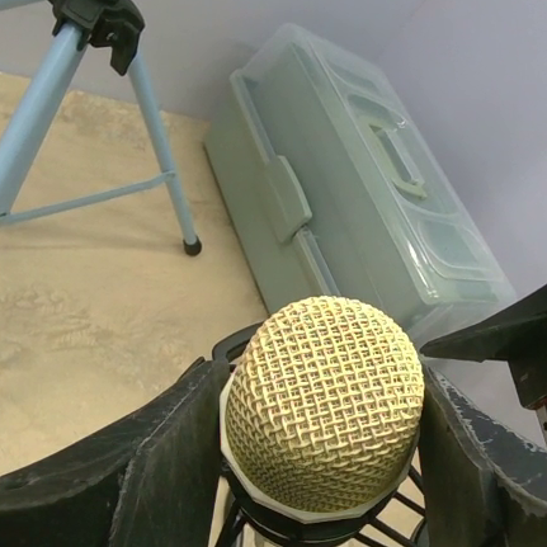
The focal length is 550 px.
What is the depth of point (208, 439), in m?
0.119
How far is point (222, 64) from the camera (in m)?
0.725
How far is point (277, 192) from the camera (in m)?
0.615
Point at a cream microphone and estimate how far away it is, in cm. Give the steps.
Position in the image: (322, 390)
Edge pixels: (302, 523), (338, 298)
Apparent size = sqrt((338 - 302)^2 + (523 - 298)^2) = 228 px
Actual size: about 5.0 cm
Distance = focal length * actual size / apparent size = 550 * 5.0 / 228 = 12.1 cm
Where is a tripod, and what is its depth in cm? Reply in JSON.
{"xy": [99, 17], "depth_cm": 31.9}
